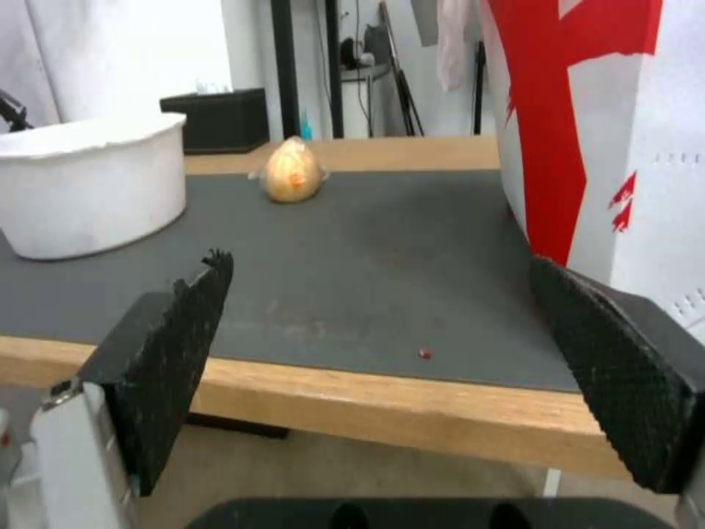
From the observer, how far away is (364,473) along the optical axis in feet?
3.704

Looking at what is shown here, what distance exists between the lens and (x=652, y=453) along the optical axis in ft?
0.240

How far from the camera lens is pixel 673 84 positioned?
0.173 meters

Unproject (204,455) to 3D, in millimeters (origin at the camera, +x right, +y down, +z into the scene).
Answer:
(-510, 489, 1220)

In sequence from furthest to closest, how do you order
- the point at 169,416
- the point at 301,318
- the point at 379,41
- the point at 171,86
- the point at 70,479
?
the point at 379,41 > the point at 171,86 > the point at 301,318 > the point at 169,416 > the point at 70,479

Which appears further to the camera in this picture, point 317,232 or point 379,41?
point 379,41

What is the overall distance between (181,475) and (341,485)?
0.530 metres

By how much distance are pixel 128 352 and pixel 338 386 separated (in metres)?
0.180

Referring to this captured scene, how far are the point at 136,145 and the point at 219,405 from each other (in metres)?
0.261

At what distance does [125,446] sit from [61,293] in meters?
0.373

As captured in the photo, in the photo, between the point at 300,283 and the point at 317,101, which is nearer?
the point at 300,283

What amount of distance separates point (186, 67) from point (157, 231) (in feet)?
1.923

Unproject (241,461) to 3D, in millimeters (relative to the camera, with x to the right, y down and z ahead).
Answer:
(-374, 494, 1197)

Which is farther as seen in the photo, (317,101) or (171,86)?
(317,101)

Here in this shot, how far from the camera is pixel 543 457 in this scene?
227 millimetres

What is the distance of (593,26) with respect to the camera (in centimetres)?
18.5

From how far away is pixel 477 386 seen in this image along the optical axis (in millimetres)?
238

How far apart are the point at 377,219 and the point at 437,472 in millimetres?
889

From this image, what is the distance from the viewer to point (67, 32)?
93.9 cm

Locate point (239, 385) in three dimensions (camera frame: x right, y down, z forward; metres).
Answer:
(-0.081, 0.064, 0.254)

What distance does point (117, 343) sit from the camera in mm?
80

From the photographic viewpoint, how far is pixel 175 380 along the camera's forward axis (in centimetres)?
8.9

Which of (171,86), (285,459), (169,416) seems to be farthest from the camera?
(285,459)
